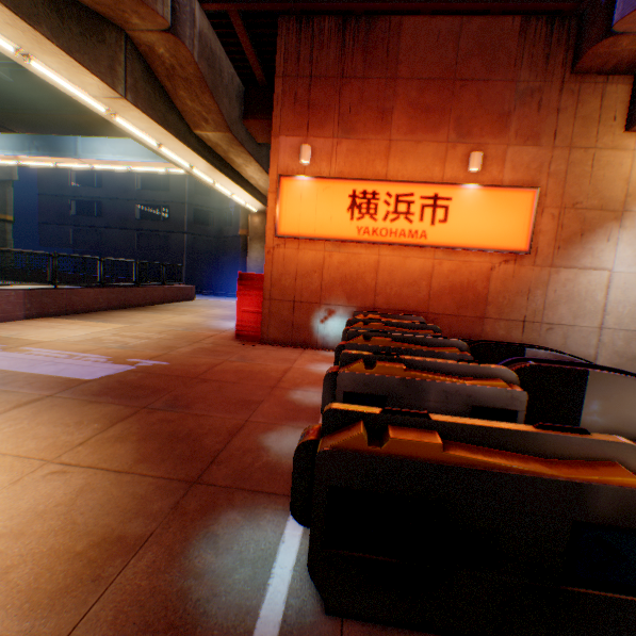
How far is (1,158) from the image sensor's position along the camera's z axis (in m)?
20.9

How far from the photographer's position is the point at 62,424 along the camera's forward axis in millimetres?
4255

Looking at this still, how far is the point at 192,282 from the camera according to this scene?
37.0 m

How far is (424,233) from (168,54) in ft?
27.3

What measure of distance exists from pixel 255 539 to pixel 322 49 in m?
10.9

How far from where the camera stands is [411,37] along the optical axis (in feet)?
28.8

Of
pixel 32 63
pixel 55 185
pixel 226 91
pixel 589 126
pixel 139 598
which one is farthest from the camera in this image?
pixel 55 185

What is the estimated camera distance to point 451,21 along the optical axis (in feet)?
28.3

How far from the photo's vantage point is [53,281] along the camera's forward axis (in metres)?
12.3

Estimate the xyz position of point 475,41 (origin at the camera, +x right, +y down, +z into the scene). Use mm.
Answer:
(3992, -6980, 8590)

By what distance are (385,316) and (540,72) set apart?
7195 mm

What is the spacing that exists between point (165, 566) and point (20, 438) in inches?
109

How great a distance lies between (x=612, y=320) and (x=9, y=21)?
14628 mm

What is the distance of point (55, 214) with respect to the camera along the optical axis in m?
37.3

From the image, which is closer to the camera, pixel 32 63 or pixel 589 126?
pixel 32 63

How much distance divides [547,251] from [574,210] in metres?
1.21

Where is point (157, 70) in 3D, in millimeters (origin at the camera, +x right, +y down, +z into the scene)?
(-4529, -6974, 9781)

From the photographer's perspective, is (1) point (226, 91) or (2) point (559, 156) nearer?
(2) point (559, 156)

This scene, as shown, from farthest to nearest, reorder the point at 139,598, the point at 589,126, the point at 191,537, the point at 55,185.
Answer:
the point at 55,185, the point at 589,126, the point at 191,537, the point at 139,598

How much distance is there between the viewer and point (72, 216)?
37094 millimetres

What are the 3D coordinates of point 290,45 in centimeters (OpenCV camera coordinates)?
(-72, -727, 918)

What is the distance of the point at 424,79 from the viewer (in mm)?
8832

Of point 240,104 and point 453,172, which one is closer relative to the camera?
point 453,172
